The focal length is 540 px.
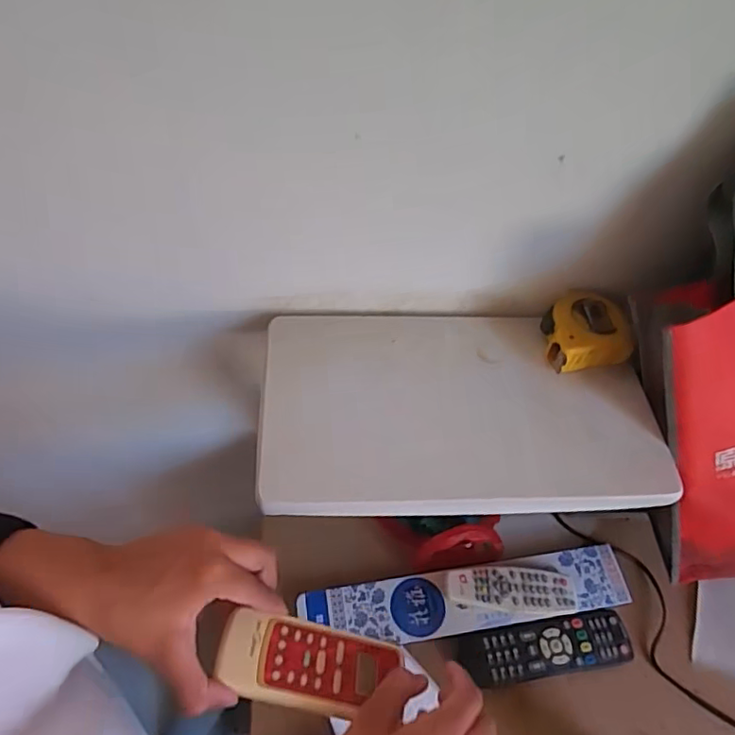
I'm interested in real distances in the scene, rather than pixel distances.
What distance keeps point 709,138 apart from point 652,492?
0.280 metres

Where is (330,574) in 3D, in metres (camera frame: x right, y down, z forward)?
(-0.043, 0.241, 0.623)

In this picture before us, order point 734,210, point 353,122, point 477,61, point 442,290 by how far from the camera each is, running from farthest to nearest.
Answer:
point 442,290, point 734,210, point 353,122, point 477,61

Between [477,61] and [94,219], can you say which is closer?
[477,61]

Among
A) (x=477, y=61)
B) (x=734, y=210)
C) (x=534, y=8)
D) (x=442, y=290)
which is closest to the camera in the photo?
(x=534, y=8)

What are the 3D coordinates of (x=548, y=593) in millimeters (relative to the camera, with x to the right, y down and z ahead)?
(197, 247, 585)

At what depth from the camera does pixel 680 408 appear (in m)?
0.459

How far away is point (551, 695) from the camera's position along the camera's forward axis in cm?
55.2

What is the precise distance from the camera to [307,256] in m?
0.455

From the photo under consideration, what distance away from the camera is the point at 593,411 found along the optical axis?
1.583 feet

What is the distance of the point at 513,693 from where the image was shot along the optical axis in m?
0.548

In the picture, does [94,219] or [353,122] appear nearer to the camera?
[353,122]

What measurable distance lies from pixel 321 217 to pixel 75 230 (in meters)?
0.193

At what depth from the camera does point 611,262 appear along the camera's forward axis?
0.495 metres

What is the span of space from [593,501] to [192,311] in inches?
15.68

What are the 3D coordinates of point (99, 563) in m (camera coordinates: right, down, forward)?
(-0.168, 0.123, 0.337)

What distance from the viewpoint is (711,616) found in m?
0.610

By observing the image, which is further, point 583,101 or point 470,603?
point 470,603

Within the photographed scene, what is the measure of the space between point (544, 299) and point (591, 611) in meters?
0.349

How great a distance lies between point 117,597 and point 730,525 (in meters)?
0.516

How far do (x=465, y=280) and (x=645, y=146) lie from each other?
0.580 feet

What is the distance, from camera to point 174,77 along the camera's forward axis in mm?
259

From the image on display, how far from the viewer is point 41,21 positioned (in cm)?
23.9
